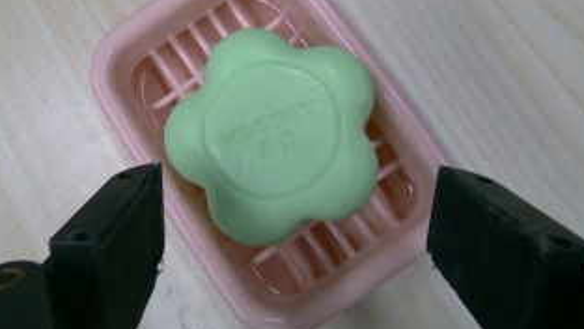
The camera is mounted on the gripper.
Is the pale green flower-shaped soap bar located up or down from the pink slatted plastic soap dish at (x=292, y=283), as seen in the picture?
up
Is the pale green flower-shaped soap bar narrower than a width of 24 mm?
no
